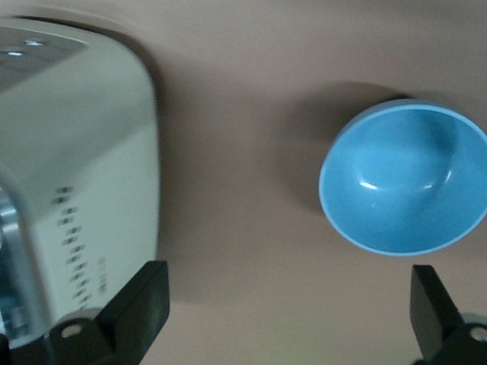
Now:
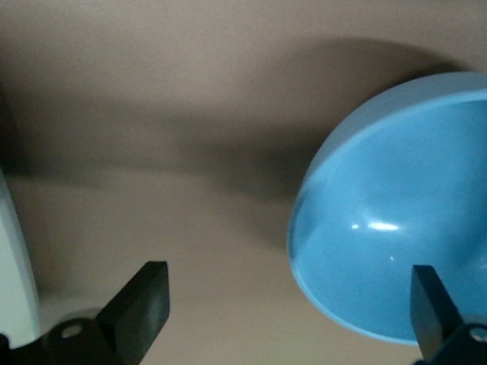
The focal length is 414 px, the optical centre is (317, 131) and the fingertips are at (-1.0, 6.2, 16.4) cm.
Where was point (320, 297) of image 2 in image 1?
[336, 222]
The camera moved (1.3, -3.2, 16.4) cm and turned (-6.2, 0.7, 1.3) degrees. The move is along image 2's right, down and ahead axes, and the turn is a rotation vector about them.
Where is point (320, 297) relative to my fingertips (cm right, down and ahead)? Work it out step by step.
Same point in image 1: (336, 222)
Lens distortion: small
Corrected for the turn = (336, 222) rotated by (6.2, -0.7, -1.3) degrees = (332, 176)
Disparity in y = 176 − 297 = -121 px
Pixels from centre = 176 − 131 = 45 px
Depth = (focal length × move down − pixels from centre × move ahead) ÷ disparity = (414 × (-3.2) − 45 × 16.4) ÷ (-121) = (-1324.8 − 738) ÷ (-121) = -2062.8 ÷ (-121) = 17.0 cm
Right of the camera = (x − centre x) × depth ÷ focal length = (320 − 317) × 17.0 ÷ 414 = 0.1 cm
Down from the camera = (y − centre y) × depth ÷ focal length = (297 − 131) × 17.0 ÷ 414 = 6.8 cm
From the fingertips = (right, down, depth) − fingertips = (0.1, 6.8, 17.0) − (-1.0, 6.2, 16.4) = (1.1, 0.6, 0.6) cm
Between the fingers? maybe
